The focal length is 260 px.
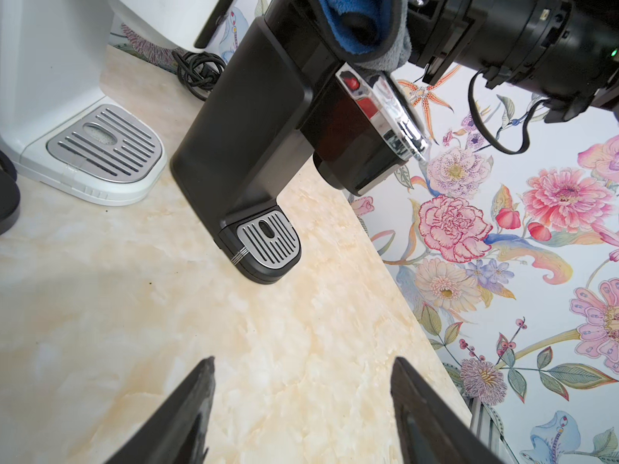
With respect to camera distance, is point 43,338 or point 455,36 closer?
point 43,338

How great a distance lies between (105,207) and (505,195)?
0.672 metres

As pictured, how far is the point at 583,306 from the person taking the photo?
1.580 feet

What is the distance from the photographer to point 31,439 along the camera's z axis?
14.4 cm

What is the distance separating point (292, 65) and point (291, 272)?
0.242 meters

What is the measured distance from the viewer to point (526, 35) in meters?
0.188

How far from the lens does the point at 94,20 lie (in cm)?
20.4

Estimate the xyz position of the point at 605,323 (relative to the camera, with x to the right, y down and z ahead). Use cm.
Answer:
(51.7, 14.9, 46.6)

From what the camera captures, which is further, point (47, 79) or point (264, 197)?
point (264, 197)

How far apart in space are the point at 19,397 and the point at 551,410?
761 millimetres

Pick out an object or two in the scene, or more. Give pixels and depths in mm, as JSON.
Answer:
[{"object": "cloth", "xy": [399, 45], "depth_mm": 200}]

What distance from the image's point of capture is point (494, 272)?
0.559 meters

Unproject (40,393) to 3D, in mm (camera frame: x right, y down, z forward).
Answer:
(-162, 91, 155)

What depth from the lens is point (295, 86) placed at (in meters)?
0.221

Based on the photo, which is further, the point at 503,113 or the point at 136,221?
the point at 503,113

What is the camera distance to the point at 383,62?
199mm

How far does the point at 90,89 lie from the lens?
0.255 metres

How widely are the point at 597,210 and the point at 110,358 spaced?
721mm
